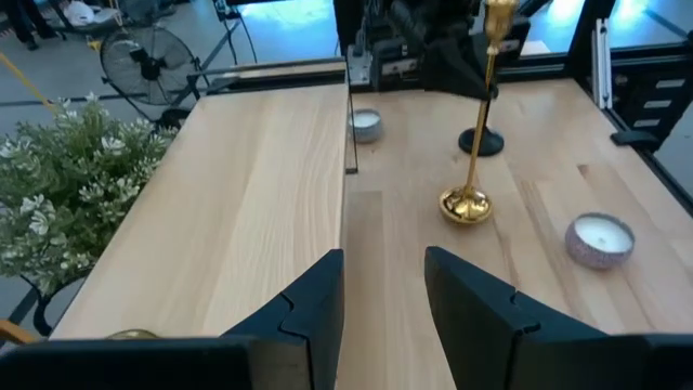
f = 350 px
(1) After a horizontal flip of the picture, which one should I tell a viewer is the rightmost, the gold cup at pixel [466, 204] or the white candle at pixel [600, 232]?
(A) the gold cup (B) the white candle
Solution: (A) the gold cup
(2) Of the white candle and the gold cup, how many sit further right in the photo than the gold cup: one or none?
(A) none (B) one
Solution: (B) one
